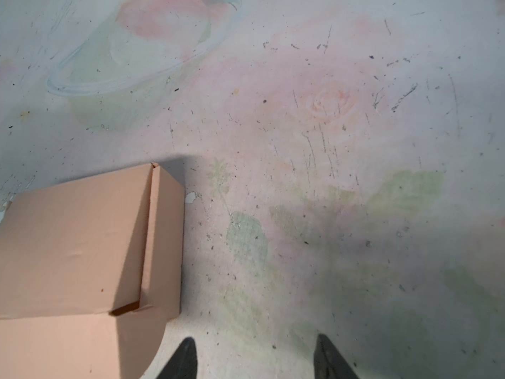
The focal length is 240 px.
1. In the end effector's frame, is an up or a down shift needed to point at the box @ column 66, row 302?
down
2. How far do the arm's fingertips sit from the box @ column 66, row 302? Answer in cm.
12 centimeters
